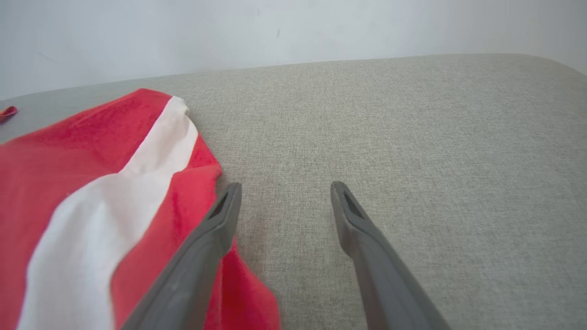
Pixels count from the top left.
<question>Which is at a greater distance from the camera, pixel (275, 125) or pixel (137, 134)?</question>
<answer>pixel (275, 125)</answer>
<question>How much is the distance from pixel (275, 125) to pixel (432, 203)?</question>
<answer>0.134 m</answer>
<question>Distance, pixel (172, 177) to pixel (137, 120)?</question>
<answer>0.054 m</answer>
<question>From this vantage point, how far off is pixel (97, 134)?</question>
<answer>0.143 m</answer>
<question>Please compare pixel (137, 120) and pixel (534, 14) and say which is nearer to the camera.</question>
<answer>pixel (137, 120)</answer>
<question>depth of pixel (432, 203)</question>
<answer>0.139 m</answer>
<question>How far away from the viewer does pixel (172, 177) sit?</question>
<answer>0.138 m</answer>
